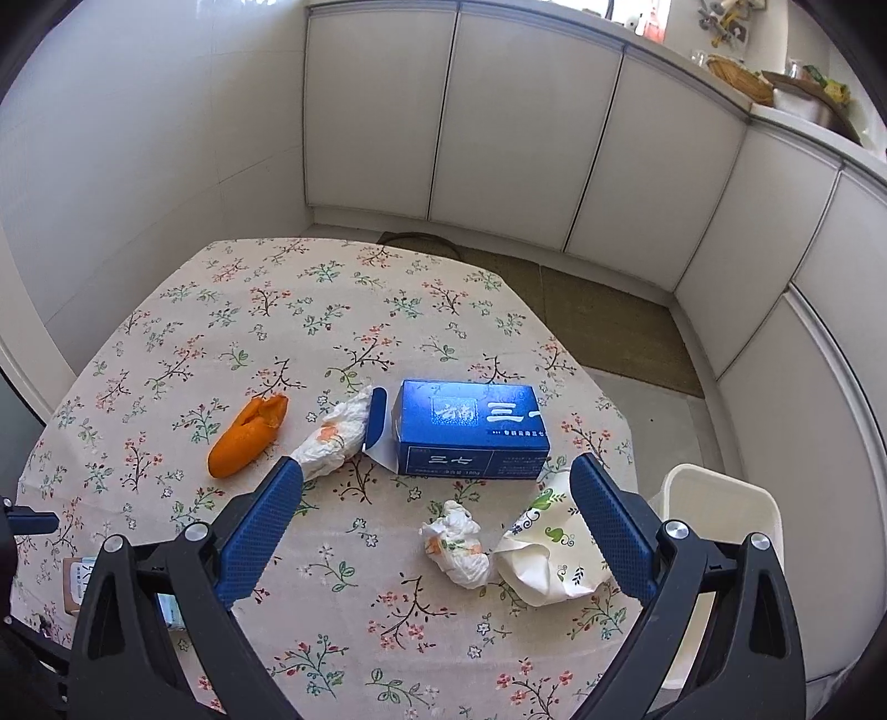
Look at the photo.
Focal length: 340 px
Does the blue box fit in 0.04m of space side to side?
no
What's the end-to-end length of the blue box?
I'd say 0.109m.
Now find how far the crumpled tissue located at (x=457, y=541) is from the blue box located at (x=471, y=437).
Best guess: 0.070m.
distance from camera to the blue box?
It's roughly 0.225m from the lens.
